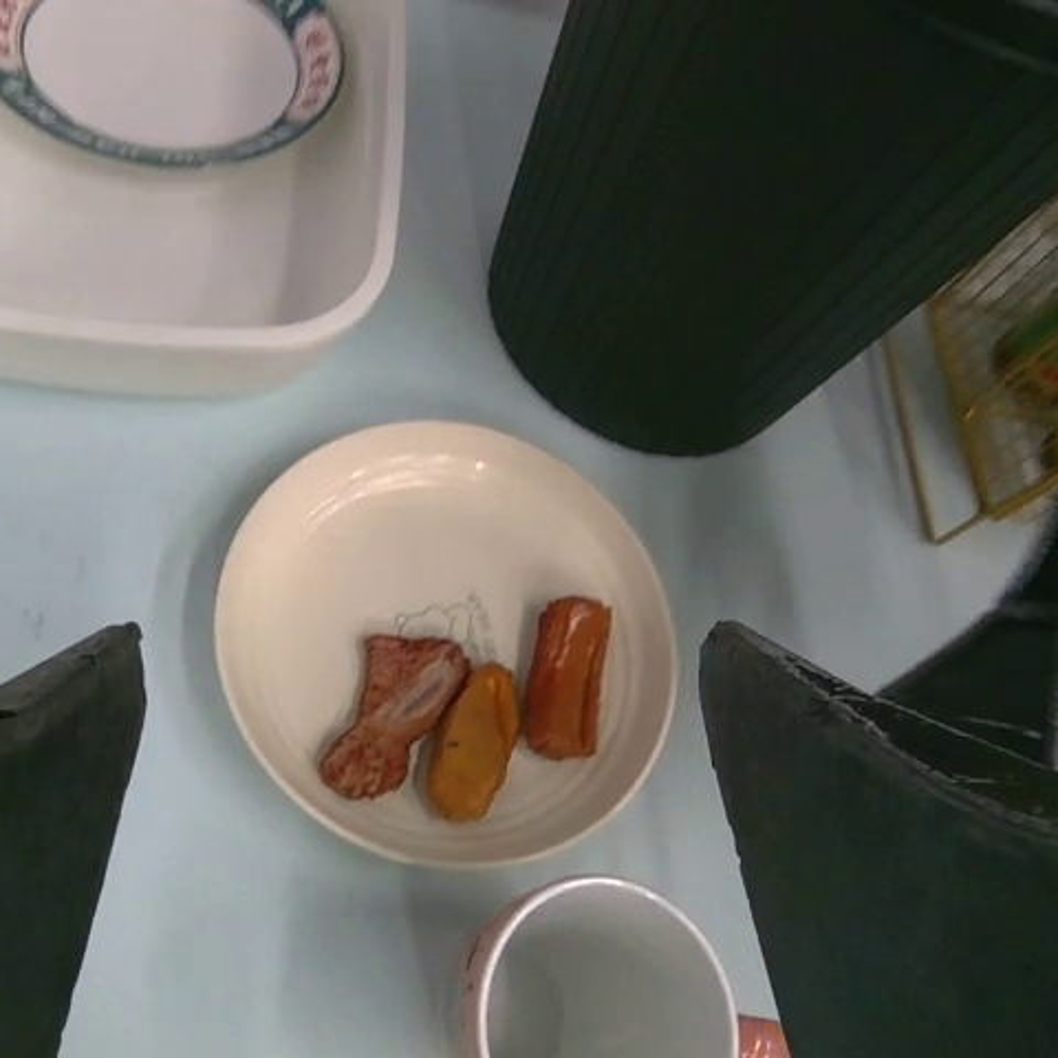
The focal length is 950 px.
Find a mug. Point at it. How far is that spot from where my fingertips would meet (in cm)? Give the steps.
Where the fingertips would meet: pixel (419, 652), depth ≈ 14.9 cm
Mug: pixel (602, 981), depth ≈ 33.0 cm
Forward = object depth - fingertip depth = 33.0 - 14.9 = 18.1 cm
Right of the fingertips ≈ 6.2 cm
Down from the fingertips ≈ 13.9 cm
Straight-line distance = √(forward² + right² + down²) = √(18.1² + 6.2² + 13.9²) = 23.6 cm
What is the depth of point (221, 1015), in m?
0.34
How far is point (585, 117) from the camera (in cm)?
37.4
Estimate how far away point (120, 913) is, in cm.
34.8
